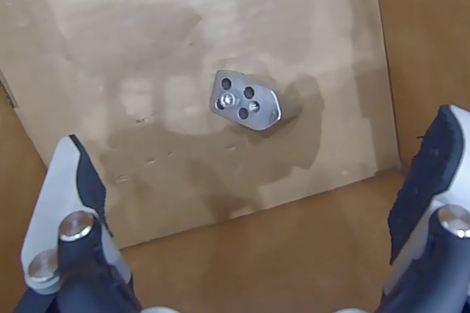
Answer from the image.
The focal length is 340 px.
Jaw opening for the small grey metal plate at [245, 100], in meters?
Approx. 0.027 m.

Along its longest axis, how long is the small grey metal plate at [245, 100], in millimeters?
Approx. 44 mm.

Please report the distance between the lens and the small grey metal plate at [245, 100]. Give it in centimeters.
Approx. 18.3 cm.

